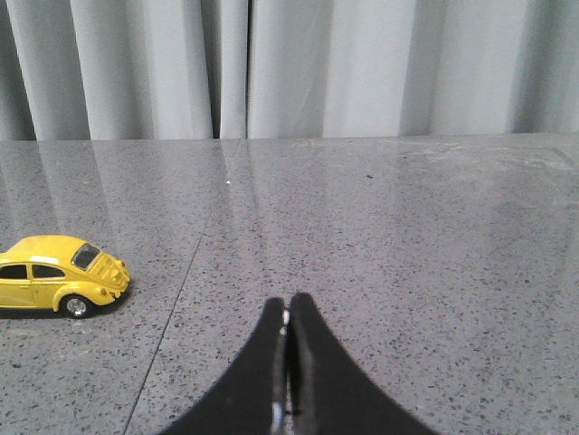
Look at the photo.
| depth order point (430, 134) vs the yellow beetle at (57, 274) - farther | Point (430, 134) |
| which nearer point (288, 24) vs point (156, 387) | Point (156, 387) |
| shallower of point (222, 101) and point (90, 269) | Point (90, 269) |
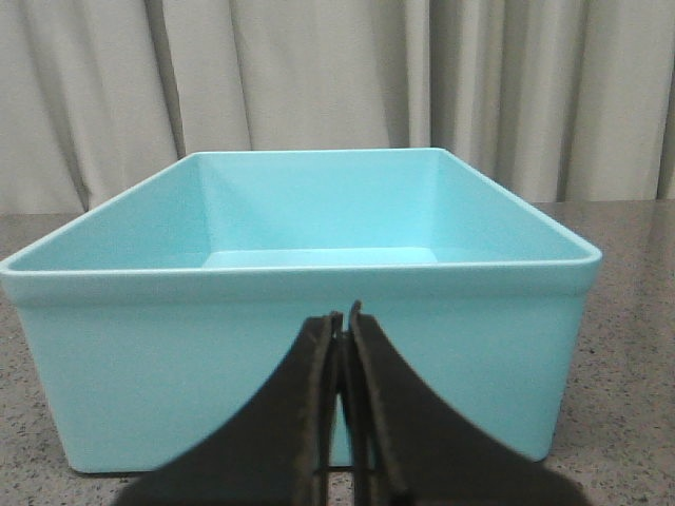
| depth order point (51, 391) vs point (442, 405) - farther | Point (51, 391) |
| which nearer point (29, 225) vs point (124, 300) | Point (124, 300) |
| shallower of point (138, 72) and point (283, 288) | Point (283, 288) |
